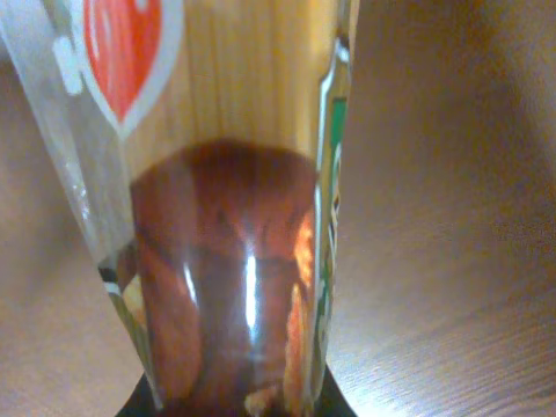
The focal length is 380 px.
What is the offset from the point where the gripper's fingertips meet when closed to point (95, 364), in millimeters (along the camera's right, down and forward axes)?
(-117, 73, 154)

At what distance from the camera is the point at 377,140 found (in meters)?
0.296

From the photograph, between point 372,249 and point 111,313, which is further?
point 372,249

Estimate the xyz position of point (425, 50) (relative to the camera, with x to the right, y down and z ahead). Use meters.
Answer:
(0.117, -0.126, 0.309)

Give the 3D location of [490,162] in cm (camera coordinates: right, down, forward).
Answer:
(16.8, -3.7, 31.4)

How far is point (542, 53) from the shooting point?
1.074 feet

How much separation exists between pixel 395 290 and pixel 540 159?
163 millimetres

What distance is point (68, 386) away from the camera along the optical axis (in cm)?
24.5

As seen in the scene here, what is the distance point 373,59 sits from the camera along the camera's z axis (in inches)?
11.80

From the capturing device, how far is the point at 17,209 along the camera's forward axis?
24.4 cm

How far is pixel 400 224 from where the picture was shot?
29.6cm

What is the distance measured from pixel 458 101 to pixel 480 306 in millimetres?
162

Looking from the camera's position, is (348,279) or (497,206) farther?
(497,206)

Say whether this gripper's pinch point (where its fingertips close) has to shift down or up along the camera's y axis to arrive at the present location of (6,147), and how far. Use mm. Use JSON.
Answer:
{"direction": "up", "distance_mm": 77}

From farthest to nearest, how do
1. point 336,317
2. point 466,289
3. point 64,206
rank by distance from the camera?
point 466,289, point 336,317, point 64,206

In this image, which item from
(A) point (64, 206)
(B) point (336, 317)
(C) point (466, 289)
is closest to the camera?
(A) point (64, 206)

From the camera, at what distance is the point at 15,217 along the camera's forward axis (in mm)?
244

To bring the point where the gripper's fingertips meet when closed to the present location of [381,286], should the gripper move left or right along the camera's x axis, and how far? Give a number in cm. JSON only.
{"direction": "right", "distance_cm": 8.6}

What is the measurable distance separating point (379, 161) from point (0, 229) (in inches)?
10.95

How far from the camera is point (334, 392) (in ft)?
0.211

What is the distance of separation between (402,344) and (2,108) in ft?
1.107

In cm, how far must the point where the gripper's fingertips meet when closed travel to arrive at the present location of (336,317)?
20.0

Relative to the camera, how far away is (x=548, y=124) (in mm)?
325

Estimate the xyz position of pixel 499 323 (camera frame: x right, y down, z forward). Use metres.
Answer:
(0.172, 0.090, 0.307)

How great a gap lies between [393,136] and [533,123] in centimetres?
12.1

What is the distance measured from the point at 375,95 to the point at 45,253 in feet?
0.884

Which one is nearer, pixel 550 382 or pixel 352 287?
pixel 352 287
